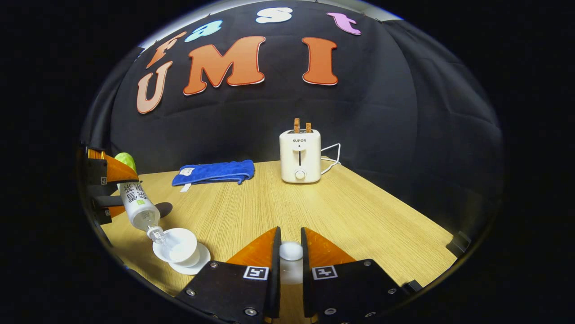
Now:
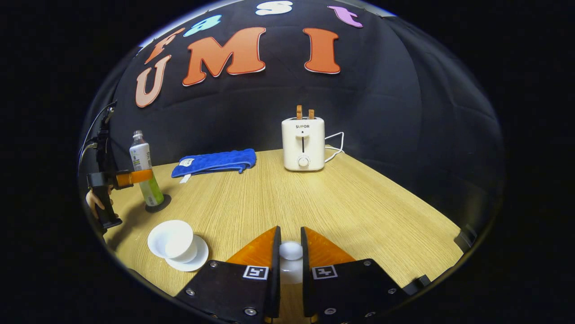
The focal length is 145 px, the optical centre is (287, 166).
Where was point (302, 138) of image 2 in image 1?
[298, 152]
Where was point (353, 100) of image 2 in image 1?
[350, 111]
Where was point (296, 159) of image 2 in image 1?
[293, 172]
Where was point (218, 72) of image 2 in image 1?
[218, 83]
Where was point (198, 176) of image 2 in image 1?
[198, 185]
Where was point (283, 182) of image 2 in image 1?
[280, 194]
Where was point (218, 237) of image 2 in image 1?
[219, 244]
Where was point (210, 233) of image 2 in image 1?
[211, 241]
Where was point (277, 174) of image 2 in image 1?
[275, 186]
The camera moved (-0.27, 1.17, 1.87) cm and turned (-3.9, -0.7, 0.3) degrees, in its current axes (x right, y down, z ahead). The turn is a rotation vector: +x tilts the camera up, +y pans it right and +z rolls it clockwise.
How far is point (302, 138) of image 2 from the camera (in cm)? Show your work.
In image 1: (298, 152)
Lens distortion: small
Corrected for the turn = (298, 152) rotated by (3.9, 0.7, -0.3) degrees = (300, 142)
Parallax in y = 142 - 138 = 4 px, too small to triangulate
Depth by eye: about 42.3 cm
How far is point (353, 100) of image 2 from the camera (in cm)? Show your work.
In image 1: (350, 111)
Lens distortion: too large to triangulate
Depth by eye: about 62.5 cm
